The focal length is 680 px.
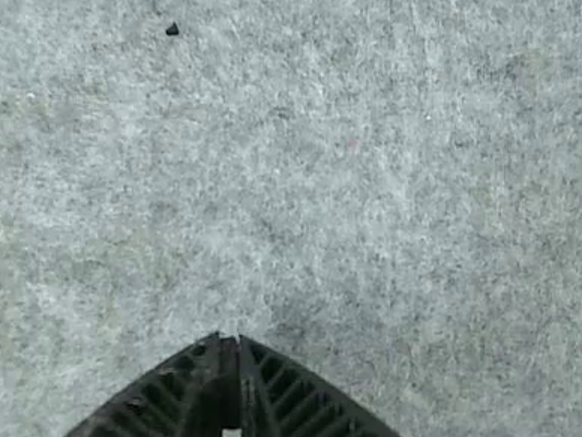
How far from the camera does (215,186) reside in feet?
0.513

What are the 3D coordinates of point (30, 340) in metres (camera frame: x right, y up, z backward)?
(-0.056, -0.026, -0.146)

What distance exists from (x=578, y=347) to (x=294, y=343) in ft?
0.210

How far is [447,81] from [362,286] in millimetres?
54

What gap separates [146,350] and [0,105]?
6.5cm

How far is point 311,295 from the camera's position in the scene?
0.498 ft

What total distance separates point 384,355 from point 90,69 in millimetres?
94

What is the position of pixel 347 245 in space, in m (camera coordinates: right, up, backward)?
(0.013, -0.006, -0.155)

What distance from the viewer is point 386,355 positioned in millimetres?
150

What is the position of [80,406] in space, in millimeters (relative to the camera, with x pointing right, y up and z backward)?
(-45, -40, -143)

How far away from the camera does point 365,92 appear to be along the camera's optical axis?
164 mm

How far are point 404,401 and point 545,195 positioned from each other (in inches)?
2.31

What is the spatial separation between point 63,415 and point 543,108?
0.130 meters

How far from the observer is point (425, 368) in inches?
5.89

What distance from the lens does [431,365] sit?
0.150 m

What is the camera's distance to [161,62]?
0.533 feet

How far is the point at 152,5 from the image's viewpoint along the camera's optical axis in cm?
16.5

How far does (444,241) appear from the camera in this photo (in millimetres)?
157
